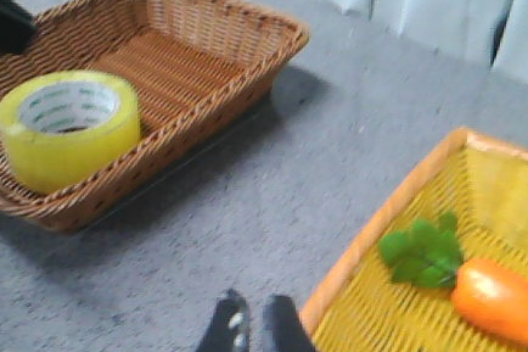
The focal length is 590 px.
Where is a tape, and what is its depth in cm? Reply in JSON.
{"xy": [66, 123], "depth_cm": 51.8}
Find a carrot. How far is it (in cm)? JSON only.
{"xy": [499, 300], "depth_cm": 36.7}
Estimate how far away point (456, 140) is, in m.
0.45
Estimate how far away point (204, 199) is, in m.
0.49
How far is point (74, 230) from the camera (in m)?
0.46
